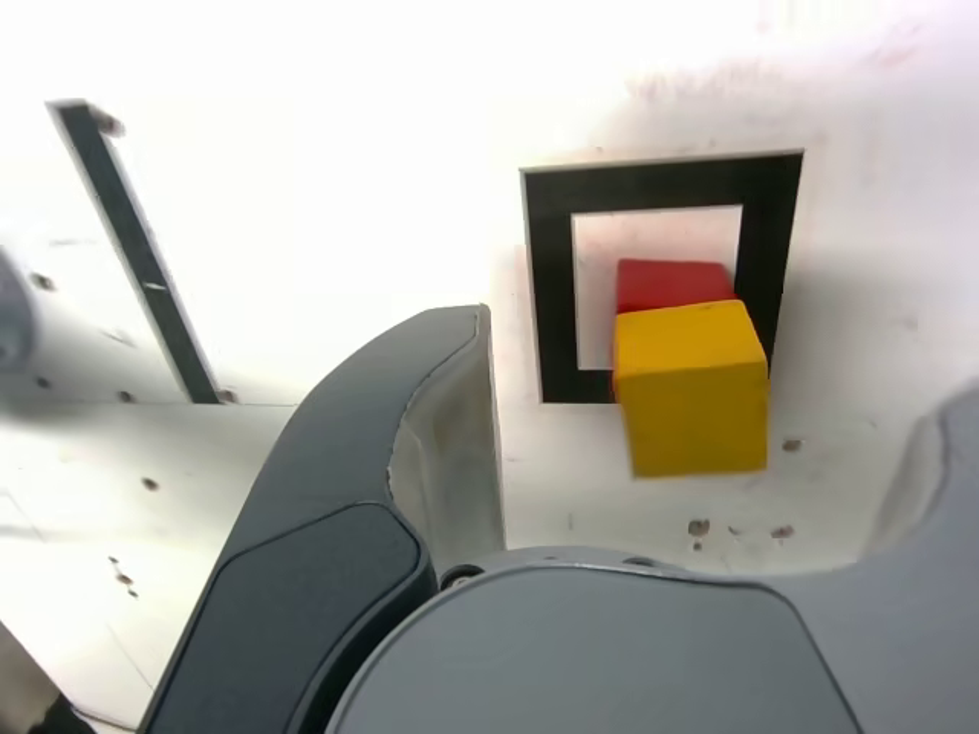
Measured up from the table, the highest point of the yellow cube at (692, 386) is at eight centimetres.
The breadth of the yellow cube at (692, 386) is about four centimetres.
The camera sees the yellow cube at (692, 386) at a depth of seventeen centimetres.
